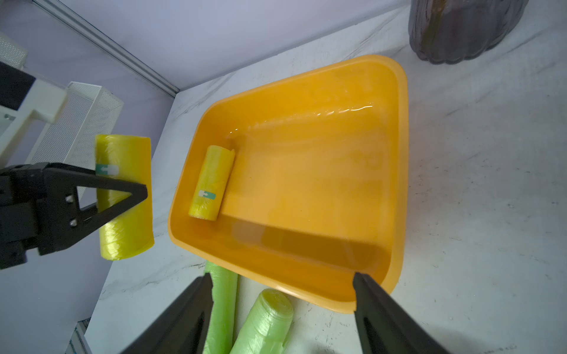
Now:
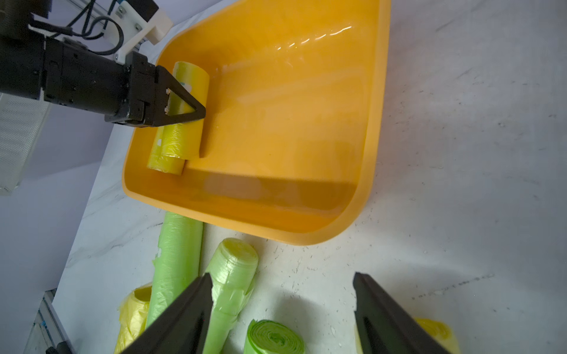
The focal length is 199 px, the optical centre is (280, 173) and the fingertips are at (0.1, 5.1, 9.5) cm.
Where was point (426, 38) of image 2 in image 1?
[437, 121]
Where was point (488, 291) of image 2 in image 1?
out of view
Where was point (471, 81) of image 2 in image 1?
[480, 164]
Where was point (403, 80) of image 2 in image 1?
[419, 156]
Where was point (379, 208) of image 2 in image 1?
[406, 272]
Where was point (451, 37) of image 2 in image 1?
[459, 123]
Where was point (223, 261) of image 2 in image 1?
[264, 314]
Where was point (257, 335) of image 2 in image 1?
out of view
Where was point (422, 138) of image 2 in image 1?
[440, 210]
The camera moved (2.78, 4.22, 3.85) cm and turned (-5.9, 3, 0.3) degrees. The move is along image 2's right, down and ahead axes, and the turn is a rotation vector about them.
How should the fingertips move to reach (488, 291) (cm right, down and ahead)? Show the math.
Same point in image 1: out of view, so can't triangulate
Depth ≈ 13.6 cm
Right of the camera ≈ 14.3 cm
Down from the camera ≈ 7.6 cm
Offset = (right, down, depth) - fingertips = (14.3, 7.6, 13.6) - (0.1, 5.1, 9.5) = (14.2, 2.5, 4.1) cm
Between the fingers? no
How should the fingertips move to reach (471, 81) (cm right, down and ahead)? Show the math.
Same point in image 1: (480, 164)
Lens distortion: small, but non-square pixels can throw off triangulation
Depth ≈ 16.9 cm
Right of the camera ≈ 16.3 cm
Down from the camera ≈ -7.2 cm
Offset = (right, down, depth) - fingertips = (16.3, -7.2, 16.9) - (0.1, 5.1, 9.5) = (16.2, -12.3, 7.4) cm
Between the fingers? no
